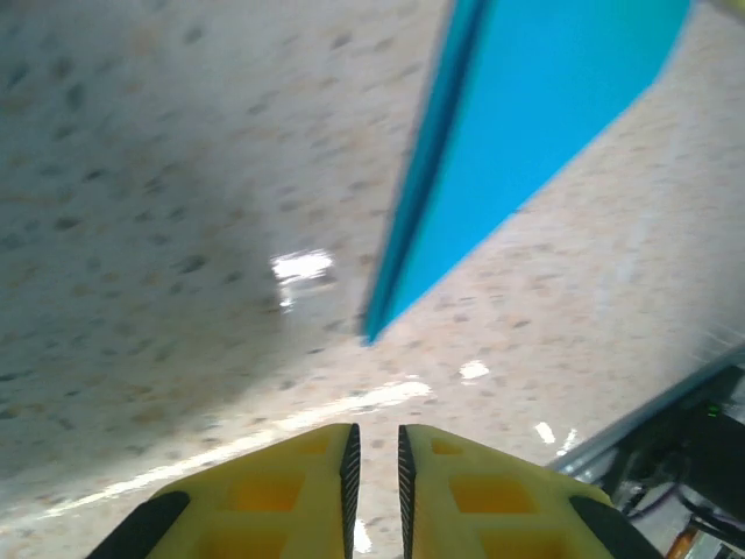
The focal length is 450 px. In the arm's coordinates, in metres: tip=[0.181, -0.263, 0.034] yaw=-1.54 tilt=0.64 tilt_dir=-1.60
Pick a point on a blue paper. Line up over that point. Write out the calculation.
Blue paper: at (537, 75)
Spot straight below the gripper: (315, 376)
Error right in the picture: about 0.068 m
Error up in the picture: about 0.065 m
Picture right, in the arm's axes = (cos(yaw), sin(yaw)) = (cos(-1.54), sin(-1.54)) = (0.031, -1.000)
Picture up, in the arm's axes = (-sin(yaw), cos(yaw)) = (1.000, 0.031)
Move = error right * picture right + error up * picture up = 0.068 * (0.031, -1.000) + 0.065 * (1.000, 0.031) = (0.067, -0.066) m
Goal = tip + move = (0.181, -0.263) + (0.067, -0.066) = (0.248, -0.329) m
Length of the move = sqrt(0.067^2 + (-0.066)^2) = 0.094 m
Lined up to begin with (within 0.02 m)? 0.094 >= 0.02, so no
